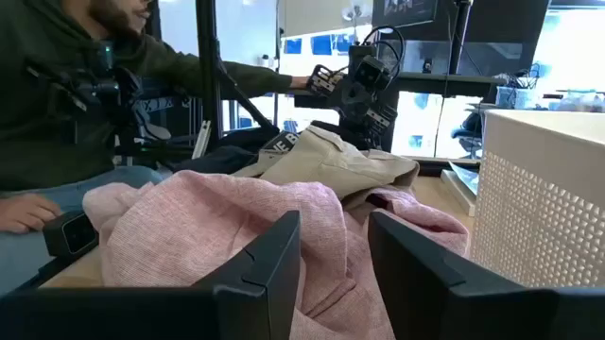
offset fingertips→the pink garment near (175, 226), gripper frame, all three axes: left by 11.0 cm, down by 6.3 cm and forward by 10.5 cm
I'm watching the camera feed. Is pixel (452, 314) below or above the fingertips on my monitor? below
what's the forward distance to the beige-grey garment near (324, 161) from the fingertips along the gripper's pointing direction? 26.5 cm
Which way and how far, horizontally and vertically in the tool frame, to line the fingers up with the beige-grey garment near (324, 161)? right by 1.1 cm and down by 6.5 cm
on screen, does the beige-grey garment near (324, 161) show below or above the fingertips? above
